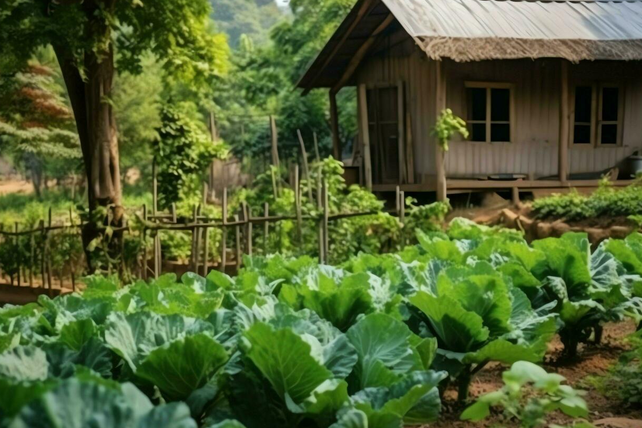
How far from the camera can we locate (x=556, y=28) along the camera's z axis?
13.0 m

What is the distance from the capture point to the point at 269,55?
2486 centimetres

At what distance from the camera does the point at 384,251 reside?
9714mm

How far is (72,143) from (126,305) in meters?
15.4

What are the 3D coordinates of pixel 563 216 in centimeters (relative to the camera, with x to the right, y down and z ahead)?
(356, 4, 1023)

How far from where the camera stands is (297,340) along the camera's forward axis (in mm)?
1889

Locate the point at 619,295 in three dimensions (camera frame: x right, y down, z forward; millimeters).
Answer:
(1536, 419, 3585)

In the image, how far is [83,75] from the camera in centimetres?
966

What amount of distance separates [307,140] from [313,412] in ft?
72.7

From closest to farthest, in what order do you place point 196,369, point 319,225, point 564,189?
point 196,369 → point 319,225 → point 564,189

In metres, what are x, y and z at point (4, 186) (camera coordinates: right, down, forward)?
(-15.63, -1.34, 35.15)

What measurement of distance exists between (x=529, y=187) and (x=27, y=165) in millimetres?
25907

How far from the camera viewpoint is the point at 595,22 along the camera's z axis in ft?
44.4

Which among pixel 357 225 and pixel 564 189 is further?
pixel 564 189

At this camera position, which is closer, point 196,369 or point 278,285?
point 196,369

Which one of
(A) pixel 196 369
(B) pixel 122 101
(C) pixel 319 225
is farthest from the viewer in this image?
(B) pixel 122 101

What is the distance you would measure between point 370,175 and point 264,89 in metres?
12.0

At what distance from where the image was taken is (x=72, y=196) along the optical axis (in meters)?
26.1

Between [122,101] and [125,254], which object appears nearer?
[125,254]

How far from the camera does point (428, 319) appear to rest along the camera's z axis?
2.91 m

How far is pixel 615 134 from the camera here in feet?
47.3

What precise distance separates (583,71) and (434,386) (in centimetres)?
1325

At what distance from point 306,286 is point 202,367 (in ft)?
3.38
